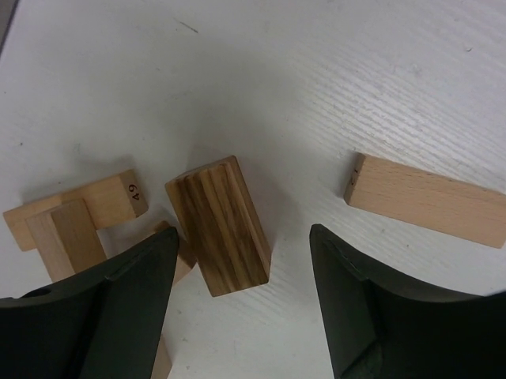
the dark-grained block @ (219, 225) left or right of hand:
left
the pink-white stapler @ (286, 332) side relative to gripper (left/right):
not in the image
